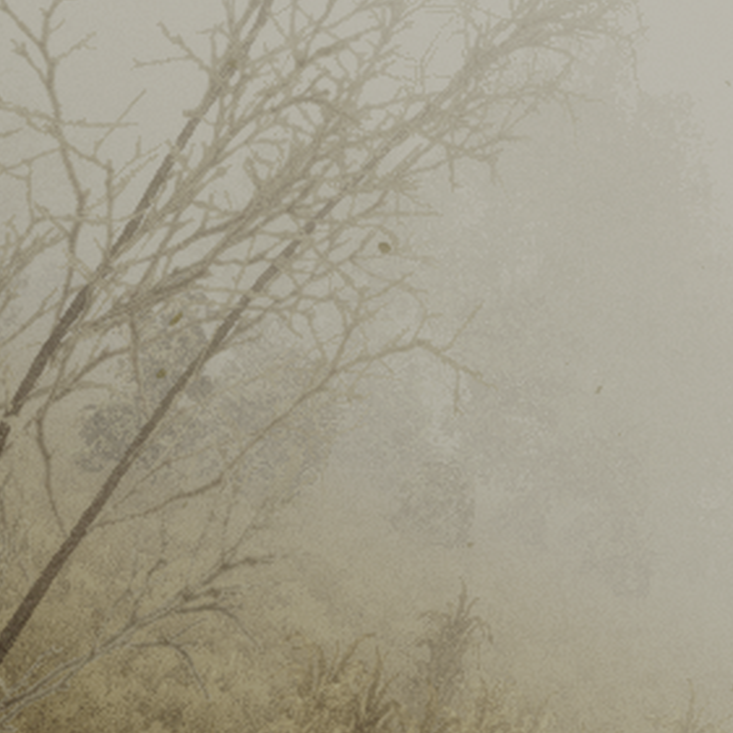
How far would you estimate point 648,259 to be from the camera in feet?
103

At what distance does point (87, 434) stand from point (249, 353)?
33.5 ft

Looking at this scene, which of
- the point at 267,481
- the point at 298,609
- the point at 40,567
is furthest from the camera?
the point at 267,481

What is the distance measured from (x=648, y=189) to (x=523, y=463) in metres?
11.0

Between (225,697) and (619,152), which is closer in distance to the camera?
(225,697)

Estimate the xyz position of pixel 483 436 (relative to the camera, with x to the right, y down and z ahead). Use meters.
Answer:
(4.29, 2.30, 29.34)

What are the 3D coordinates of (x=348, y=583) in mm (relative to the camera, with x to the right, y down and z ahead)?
(-188, 3801, 15934)

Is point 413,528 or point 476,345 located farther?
point 476,345

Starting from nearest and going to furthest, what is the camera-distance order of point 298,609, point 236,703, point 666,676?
point 236,703, point 298,609, point 666,676

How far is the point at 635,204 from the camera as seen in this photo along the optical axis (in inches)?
1086

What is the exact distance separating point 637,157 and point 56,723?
2501 cm

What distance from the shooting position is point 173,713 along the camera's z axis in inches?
391

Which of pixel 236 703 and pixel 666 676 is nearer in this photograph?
pixel 236 703

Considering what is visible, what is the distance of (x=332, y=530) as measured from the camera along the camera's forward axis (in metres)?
20.3

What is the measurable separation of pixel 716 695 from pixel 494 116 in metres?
19.3

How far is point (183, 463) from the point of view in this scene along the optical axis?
2121 cm

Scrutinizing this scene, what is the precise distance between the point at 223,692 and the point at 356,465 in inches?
765

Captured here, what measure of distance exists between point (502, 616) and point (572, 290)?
49.3 ft

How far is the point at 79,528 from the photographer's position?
805 cm

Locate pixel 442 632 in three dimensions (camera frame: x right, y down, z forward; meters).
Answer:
(1.12, 3.50, 11.79)

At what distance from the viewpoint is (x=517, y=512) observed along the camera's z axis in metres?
29.5

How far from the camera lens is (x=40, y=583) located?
7.97 m

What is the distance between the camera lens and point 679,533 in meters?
34.3
